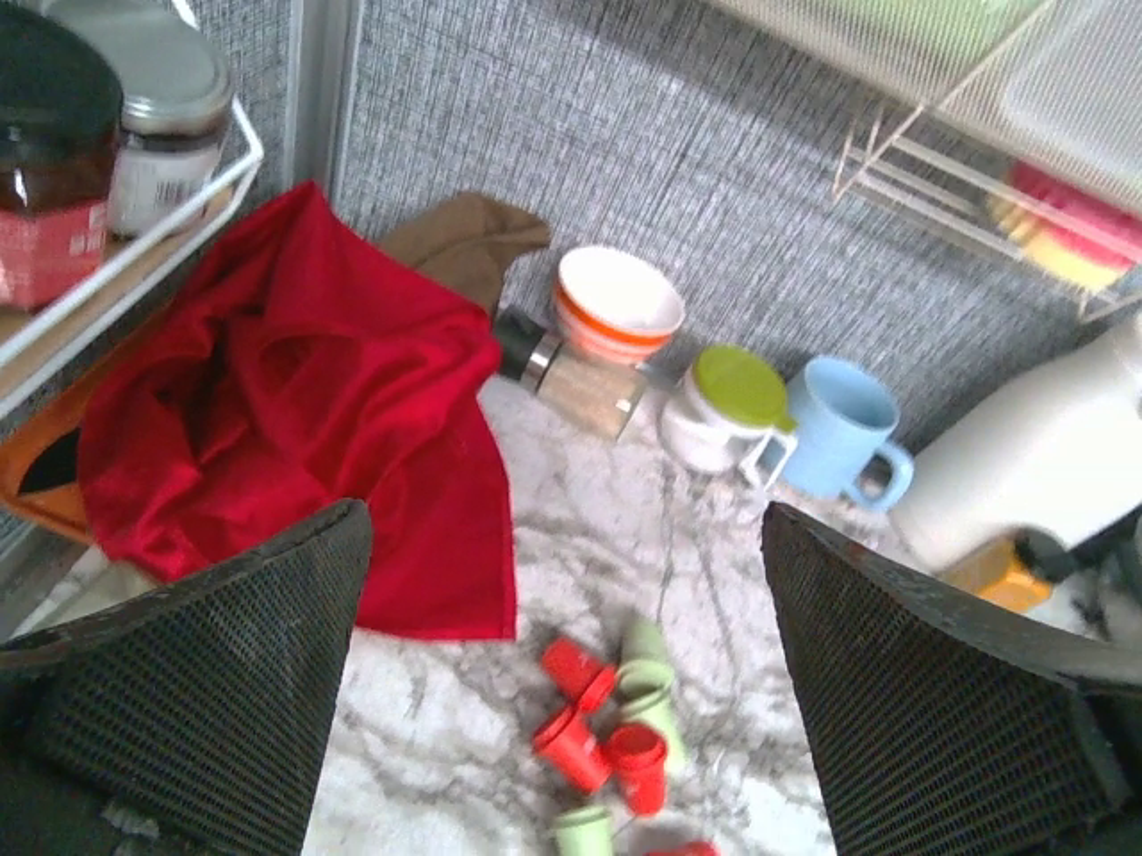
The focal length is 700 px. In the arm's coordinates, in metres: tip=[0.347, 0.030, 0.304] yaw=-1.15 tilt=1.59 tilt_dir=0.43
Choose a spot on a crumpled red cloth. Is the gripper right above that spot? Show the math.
Crumpled red cloth: pixel (304, 411)
Spot straight below the gripper: (366, 817)
Error right in the image ≈ -0.084 m
Error up in the image ≈ 0.204 m
Image right, in the arm's axes = (cos(yaw), sin(yaw)) = (cos(-1.15), sin(-1.15)) = (0.408, -0.913)
Image up, in the arm's axes = (-sin(yaw), cos(yaw)) = (0.913, 0.408)
Move = error right × image right + error up × image up = -0.084 × (0.408, -0.913) + 0.204 × (0.913, 0.408) = (0.152, 0.160) m
Goal = tip + move = (0.347, 0.030) + (0.152, 0.160) = (0.499, 0.190) m
Distance to move = √(0.152² + 0.160²) = 0.221 m
Lined up (within 0.02 m)? 0.221 ≥ 0.02, so no
